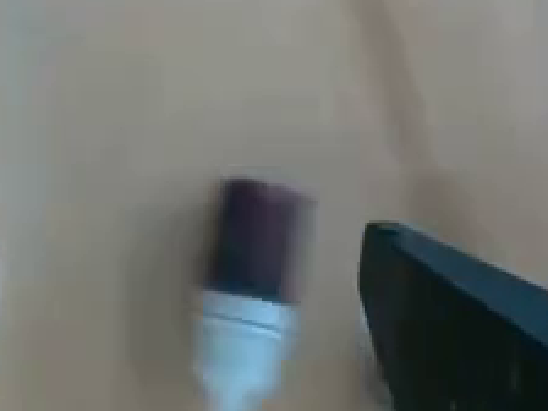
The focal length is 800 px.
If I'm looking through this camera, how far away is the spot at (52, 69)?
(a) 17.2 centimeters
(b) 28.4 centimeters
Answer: a
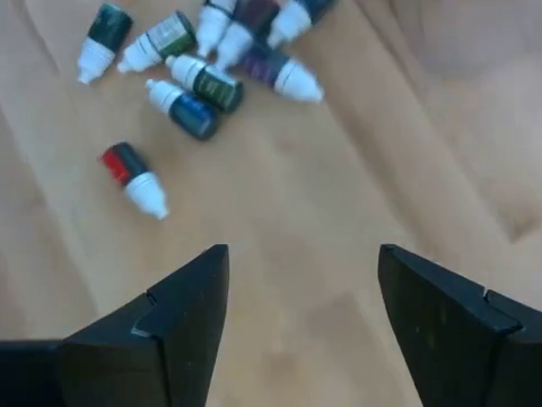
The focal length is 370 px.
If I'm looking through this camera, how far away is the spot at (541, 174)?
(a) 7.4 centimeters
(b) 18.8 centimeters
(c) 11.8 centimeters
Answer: b
